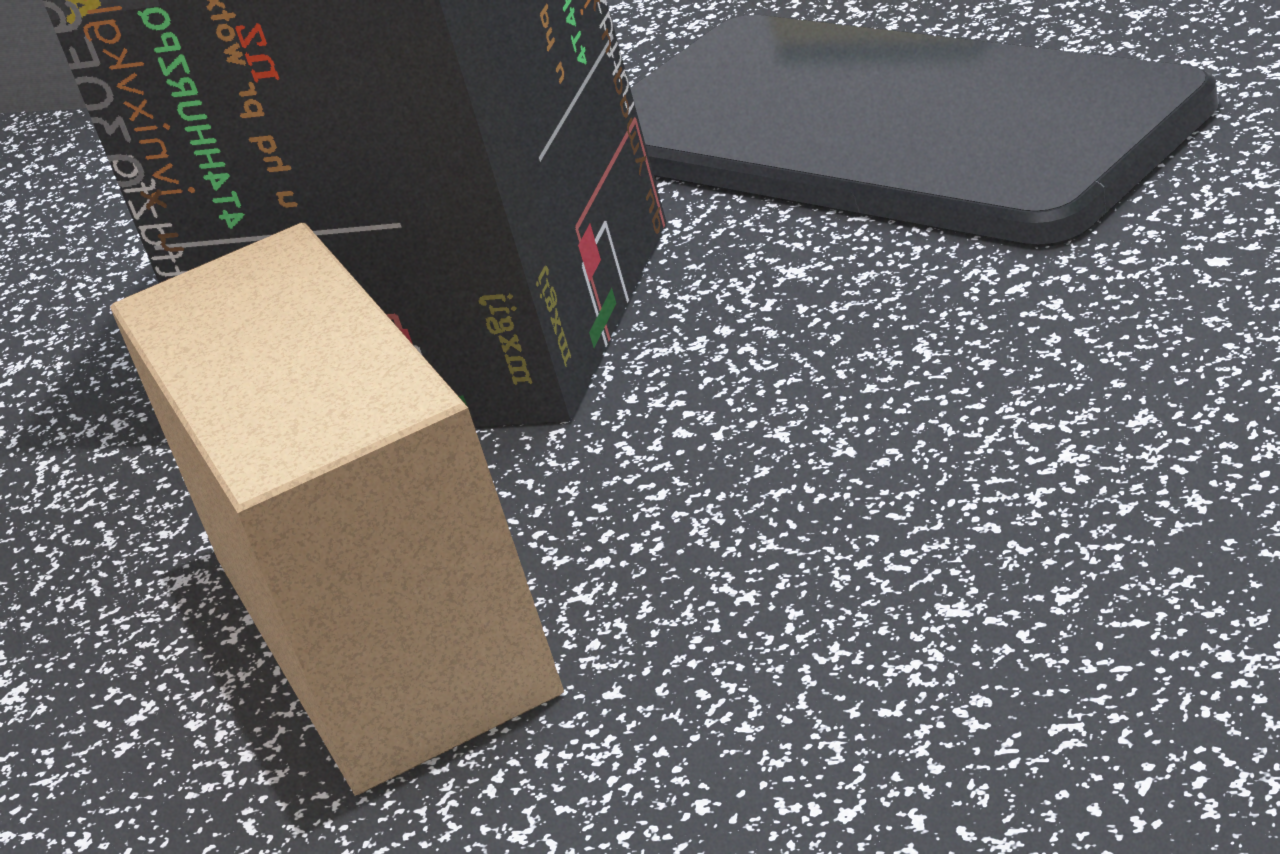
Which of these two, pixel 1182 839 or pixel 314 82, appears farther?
pixel 314 82

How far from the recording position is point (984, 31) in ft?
1.850

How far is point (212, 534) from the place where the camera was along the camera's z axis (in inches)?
16.89

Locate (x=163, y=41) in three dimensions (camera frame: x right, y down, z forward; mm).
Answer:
(-89, -72, 432)

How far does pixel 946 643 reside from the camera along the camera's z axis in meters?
0.376

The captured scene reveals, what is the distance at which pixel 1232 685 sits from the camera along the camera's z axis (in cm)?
35.1

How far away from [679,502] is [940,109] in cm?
13.6

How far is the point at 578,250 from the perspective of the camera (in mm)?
468

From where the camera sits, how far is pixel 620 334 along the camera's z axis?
1.590 feet

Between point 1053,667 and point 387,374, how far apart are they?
0.115 metres

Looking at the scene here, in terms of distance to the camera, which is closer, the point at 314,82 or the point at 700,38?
the point at 314,82

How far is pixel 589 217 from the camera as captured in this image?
0.475m

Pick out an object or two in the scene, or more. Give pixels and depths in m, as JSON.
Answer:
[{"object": "phone", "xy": [917, 124], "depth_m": 0.513}]

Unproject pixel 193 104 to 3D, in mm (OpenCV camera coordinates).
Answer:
(-84, -61, 438)

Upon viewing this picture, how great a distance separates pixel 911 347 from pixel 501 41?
0.324 feet

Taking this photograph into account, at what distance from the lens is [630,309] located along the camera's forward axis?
492 mm

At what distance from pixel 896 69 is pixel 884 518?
0.541ft

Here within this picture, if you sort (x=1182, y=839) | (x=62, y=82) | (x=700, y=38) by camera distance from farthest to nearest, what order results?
(x=62, y=82)
(x=700, y=38)
(x=1182, y=839)
